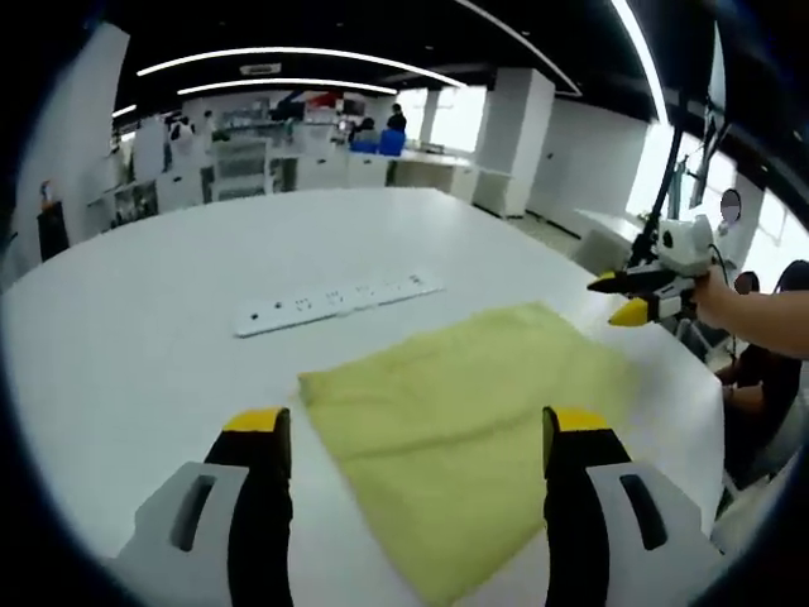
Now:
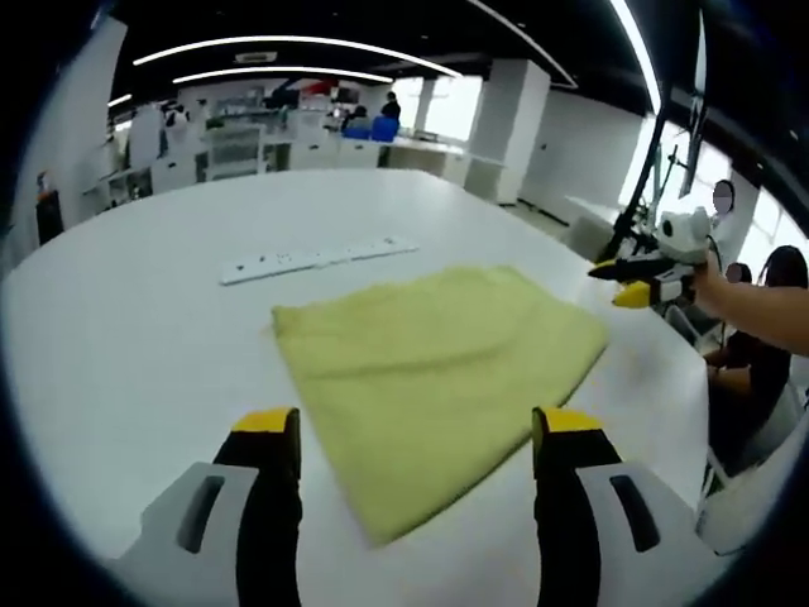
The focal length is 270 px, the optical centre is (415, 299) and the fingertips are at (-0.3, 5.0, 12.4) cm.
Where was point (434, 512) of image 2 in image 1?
[483, 578]
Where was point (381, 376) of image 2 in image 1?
[423, 449]
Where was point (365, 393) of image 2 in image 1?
[410, 470]
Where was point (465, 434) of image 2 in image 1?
[511, 502]
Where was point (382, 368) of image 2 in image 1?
[424, 441]
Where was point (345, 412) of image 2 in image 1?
[390, 492]
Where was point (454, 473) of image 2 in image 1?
[504, 544]
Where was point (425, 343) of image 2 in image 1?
[464, 407]
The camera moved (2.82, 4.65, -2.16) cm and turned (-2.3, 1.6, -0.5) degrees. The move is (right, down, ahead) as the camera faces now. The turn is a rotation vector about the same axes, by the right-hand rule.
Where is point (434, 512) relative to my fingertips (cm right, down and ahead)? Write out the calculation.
In image 1: (483, 578)
Lens distortion: too large to triangulate
Estimated depth: about 13.1 cm
Right of the camera: about 1.2 cm
Down from the camera: about 13.6 cm
Offset = (right, down, depth) - fingertips = (1.2, 13.6, 13.1) - (-0.3, 5.0, 12.4) = (1.5, 8.6, 0.7) cm
Would the fingertips close on that exact spot? no
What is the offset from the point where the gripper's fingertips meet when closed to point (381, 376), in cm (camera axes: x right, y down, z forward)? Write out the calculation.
In image 1: (423, 449)
Lens distortion: too large to triangulate
Estimated depth: about 21.2 cm
Right of the camera: about -2.8 cm
Down from the camera: about 6.3 cm
Offset = (right, down, depth) - fingertips = (-2.8, 6.3, 21.2) - (-0.3, 5.0, 12.4) = (-2.5, 1.3, 8.8) cm
Would the fingertips close on that exact spot? no
